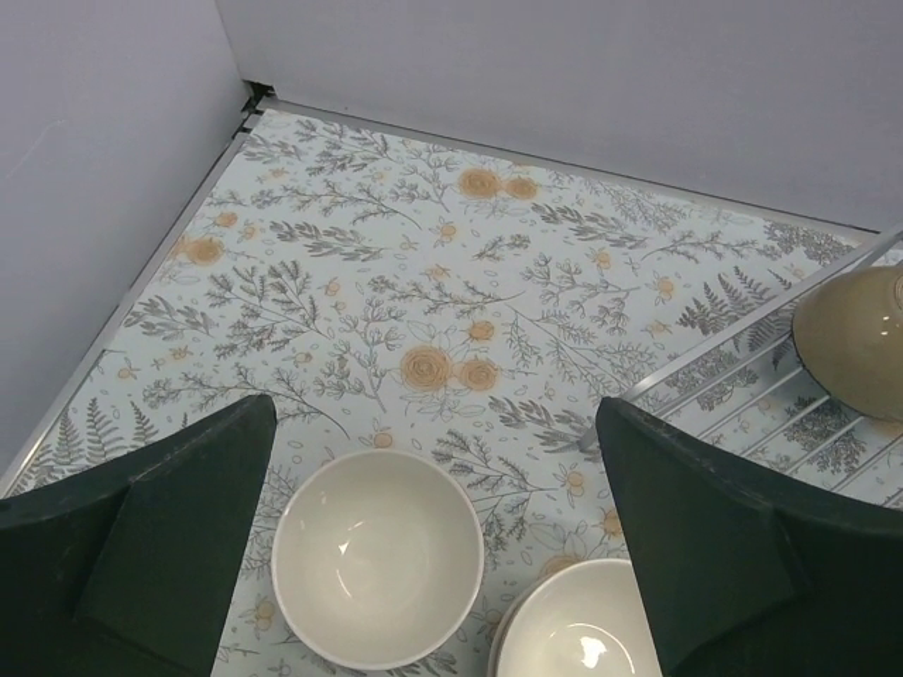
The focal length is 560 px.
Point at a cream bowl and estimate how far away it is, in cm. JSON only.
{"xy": [377, 546], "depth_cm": 36.2}
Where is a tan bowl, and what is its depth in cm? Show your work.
Pixel: (848, 323)
Endpoints: (847, 274), (847, 404)
Size in pixels = 404 - 274 = 130 px
Actual size ≈ 8.7 cm
Depth = focal length × actual size / size in pixels = 560 × 8.7 / 130 = 37.5 cm
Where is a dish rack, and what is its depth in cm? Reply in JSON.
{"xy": [741, 391], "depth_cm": 42.5}
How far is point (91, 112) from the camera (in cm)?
41.8
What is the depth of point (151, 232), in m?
0.512
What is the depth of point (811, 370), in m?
0.378
